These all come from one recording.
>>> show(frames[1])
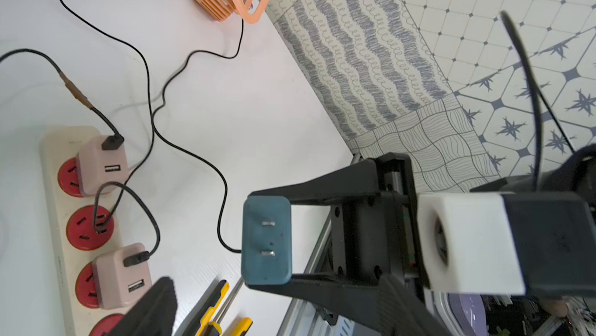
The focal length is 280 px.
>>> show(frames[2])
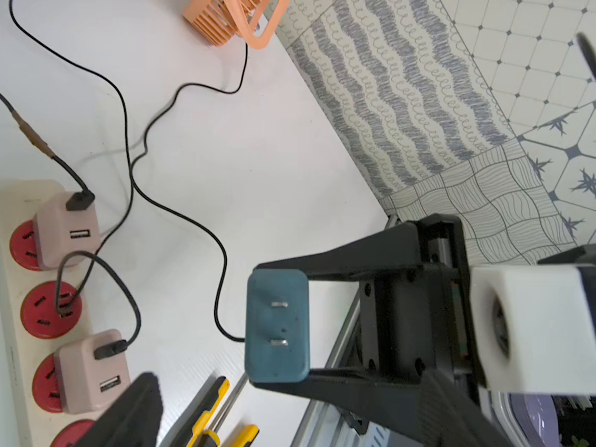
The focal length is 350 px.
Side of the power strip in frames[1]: left.
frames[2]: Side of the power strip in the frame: left.
